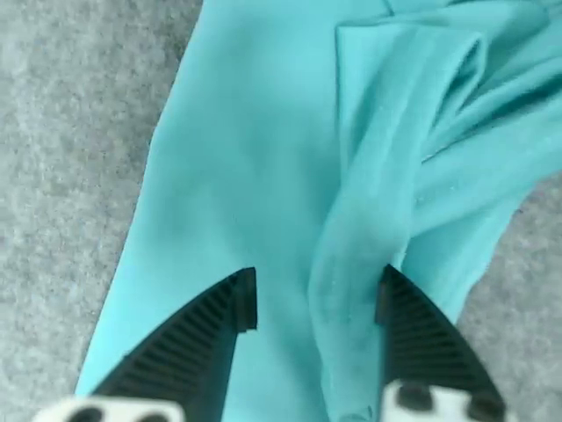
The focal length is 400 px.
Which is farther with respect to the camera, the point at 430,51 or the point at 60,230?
the point at 60,230

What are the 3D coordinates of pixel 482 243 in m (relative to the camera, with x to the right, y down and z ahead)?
(0.063, 0.010, 0.123)

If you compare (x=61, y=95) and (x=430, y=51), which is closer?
(x=430, y=51)

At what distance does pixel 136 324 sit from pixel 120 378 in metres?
0.083

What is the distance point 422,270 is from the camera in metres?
0.127

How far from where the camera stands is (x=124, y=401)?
0.249ft

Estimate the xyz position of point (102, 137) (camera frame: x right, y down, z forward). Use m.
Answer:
(-0.069, -0.029, 0.154)

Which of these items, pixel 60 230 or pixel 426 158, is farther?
pixel 60 230

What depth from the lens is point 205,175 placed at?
0.144m

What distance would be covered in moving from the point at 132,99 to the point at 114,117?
0.010 metres

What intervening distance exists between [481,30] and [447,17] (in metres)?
0.011

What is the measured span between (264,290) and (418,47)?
0.315 ft

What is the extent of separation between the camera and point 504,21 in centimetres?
12.0

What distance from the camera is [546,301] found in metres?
0.137

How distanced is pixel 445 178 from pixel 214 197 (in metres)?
0.078

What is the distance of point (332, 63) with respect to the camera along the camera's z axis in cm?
13.0

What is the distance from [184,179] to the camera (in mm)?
146

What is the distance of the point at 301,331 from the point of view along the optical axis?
0.144 metres

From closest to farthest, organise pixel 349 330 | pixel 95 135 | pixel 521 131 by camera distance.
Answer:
pixel 521 131 → pixel 349 330 → pixel 95 135

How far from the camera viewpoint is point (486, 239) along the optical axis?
0.123 metres

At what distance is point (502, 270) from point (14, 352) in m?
0.207

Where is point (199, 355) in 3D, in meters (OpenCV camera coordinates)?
(-0.019, 0.033, 0.092)

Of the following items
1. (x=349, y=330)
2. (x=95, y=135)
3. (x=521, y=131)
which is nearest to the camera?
(x=521, y=131)
